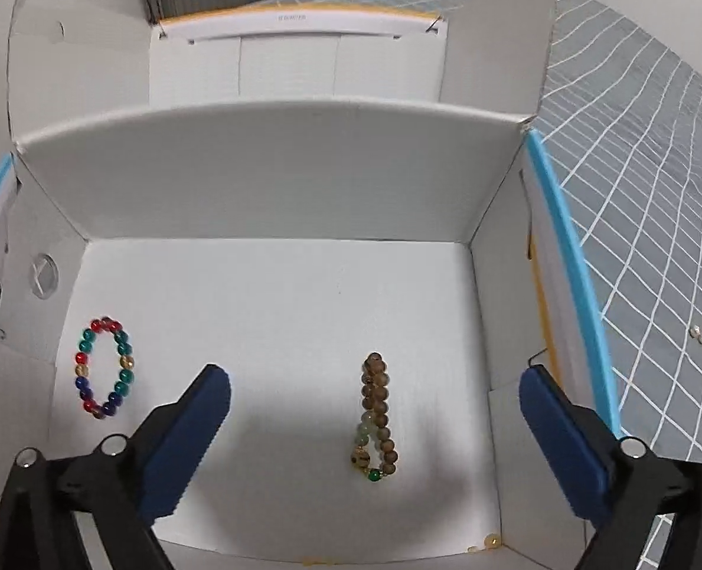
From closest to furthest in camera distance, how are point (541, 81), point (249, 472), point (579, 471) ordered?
point (579, 471) → point (541, 81) → point (249, 472)

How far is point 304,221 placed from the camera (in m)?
0.248

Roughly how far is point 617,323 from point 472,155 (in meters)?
0.196

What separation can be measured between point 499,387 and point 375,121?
17.1 cm

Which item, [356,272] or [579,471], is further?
[356,272]

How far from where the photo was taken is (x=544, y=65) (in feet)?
0.481

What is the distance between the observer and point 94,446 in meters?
0.191

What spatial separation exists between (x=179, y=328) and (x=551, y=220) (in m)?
0.236

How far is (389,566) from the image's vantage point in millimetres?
169

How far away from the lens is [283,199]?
0.227m

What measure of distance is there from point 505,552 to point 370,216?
9.34 inches

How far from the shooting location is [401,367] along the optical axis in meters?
0.227

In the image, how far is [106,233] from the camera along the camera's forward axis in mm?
253

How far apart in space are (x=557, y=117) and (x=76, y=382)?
590 millimetres

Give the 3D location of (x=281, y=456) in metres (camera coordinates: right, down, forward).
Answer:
(-0.043, 0.103, 0.200)

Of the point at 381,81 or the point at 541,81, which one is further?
the point at 381,81

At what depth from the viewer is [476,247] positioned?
0.831 ft

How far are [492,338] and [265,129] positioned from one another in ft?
0.609

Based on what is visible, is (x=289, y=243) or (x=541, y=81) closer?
(x=541, y=81)

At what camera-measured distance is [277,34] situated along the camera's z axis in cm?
32.2

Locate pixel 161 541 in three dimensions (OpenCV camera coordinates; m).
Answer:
(-0.126, 0.167, 0.168)

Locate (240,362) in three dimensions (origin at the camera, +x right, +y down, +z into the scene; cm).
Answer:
(-7.2, 5.0, 22.5)

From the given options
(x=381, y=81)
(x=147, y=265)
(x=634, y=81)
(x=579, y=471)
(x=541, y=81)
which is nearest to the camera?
(x=579, y=471)
